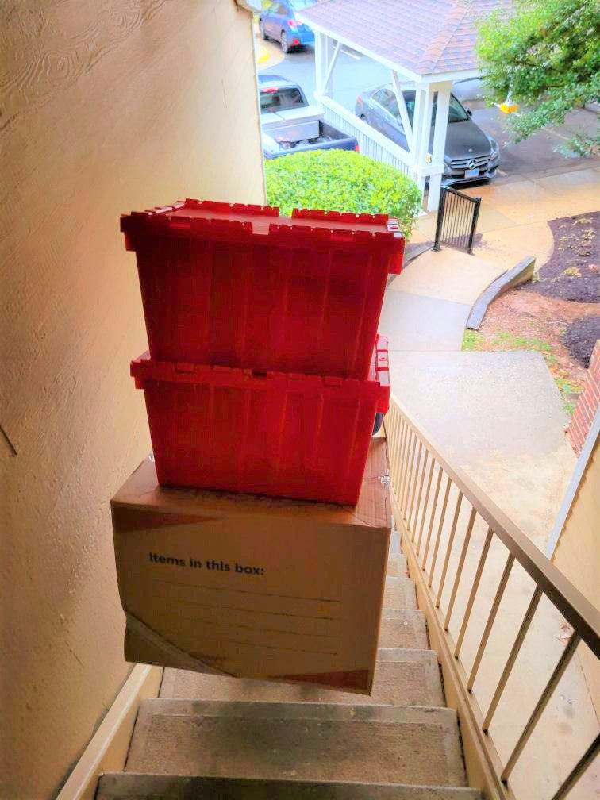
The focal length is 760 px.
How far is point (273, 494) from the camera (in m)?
1.71
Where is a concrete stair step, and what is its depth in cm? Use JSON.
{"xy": [297, 740], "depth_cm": 204.5}
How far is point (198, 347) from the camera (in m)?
1.55
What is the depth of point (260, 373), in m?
1.55
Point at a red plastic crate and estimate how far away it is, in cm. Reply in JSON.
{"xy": [263, 284], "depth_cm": 146.6}
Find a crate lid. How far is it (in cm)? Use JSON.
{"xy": [263, 225], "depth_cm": 148.0}
